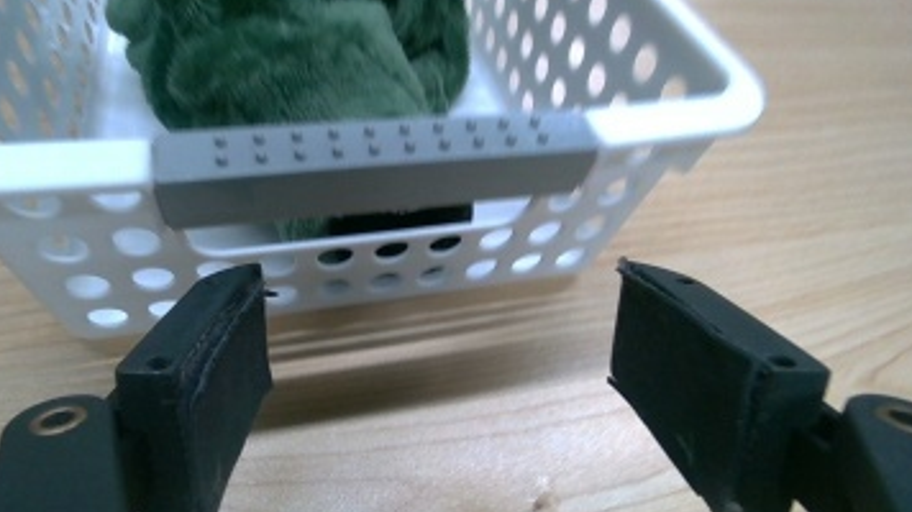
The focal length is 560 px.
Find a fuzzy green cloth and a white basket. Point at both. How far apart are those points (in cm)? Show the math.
Fuzzy green cloth: pixel (272, 42), depth ≈ 12.8 cm
White basket: pixel (1, 131), depth ≈ 13.2 cm
Gap across the image ≈ 6.9 cm
Depth gap = 13.2 − 12.8 = 0.4 cm
Straight-line distance = √(gap across the image² + depth gap²) = √(6.9² + 0.4²) = 6.9 cm
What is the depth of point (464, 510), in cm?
13.6
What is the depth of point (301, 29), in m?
0.130
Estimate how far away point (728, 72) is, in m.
0.122
